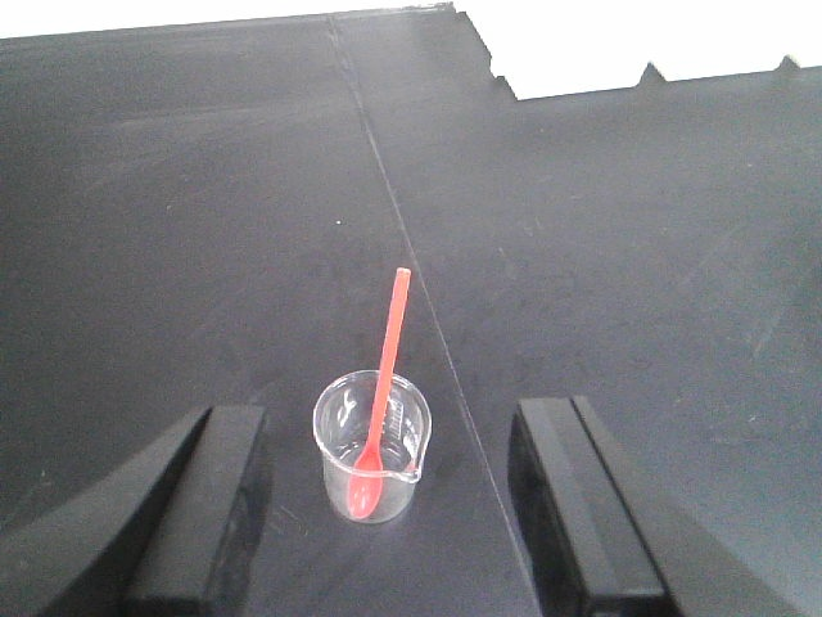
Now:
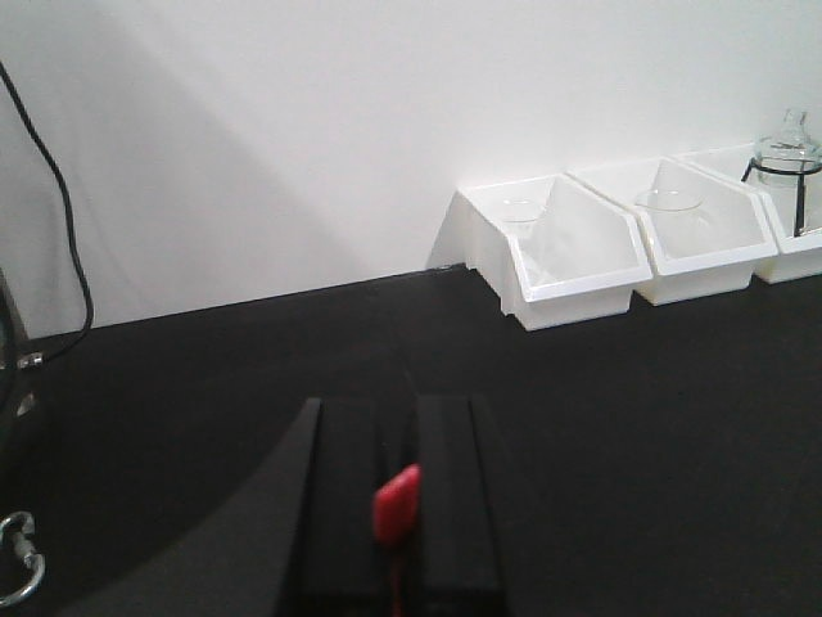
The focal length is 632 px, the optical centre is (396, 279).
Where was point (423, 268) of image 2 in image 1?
[400, 4]
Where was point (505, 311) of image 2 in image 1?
[495, 72]
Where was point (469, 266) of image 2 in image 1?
[457, 8]
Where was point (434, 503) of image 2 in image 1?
on the gripper
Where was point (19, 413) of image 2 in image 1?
out of view
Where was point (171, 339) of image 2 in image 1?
[84, 66]
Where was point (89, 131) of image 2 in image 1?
out of view
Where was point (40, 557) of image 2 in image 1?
out of view
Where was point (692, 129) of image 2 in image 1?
out of view
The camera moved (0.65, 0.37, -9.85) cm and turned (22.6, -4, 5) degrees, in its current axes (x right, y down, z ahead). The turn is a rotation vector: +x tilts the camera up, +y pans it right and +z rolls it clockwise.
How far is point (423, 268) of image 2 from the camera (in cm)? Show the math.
Same point in image 1: (400, 4)
Lens distortion: small
Corrected for the turn = (400, 4) rotated by (-22.6, 4, -5) degrees = (431, 267)
Shift in x = 431 - 423 = 8 px, too small to triangulate
Depth ≈ 90.7 cm
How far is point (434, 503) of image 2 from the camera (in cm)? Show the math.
Same point in image 1: it moves with the camera, so can't triangulate
Depth ≈ 8.3 cm
